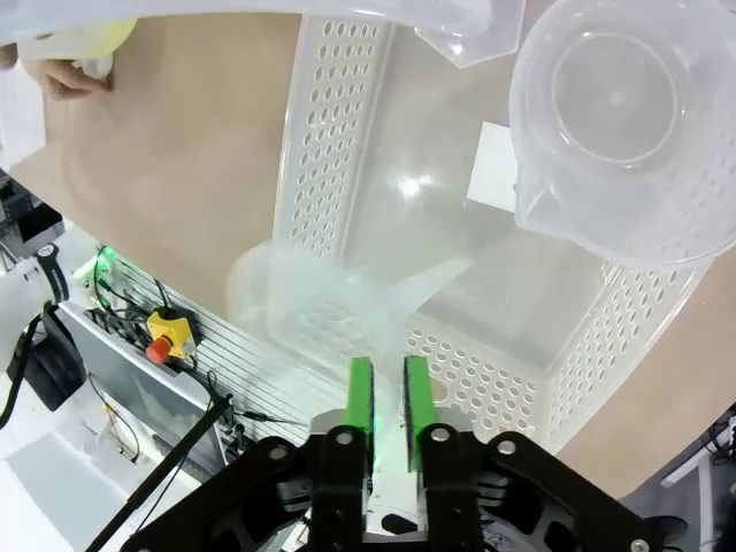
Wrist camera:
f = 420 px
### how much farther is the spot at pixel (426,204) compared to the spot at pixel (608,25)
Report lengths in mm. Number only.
104

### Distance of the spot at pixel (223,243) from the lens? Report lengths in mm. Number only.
378

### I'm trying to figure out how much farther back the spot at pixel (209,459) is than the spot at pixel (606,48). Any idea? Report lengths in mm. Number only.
752

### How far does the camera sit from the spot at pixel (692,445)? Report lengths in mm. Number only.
1264

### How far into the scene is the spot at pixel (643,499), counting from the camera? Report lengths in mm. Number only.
1467

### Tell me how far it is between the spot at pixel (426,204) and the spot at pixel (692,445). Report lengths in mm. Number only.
1790

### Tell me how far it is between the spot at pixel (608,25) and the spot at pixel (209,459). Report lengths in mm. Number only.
1099

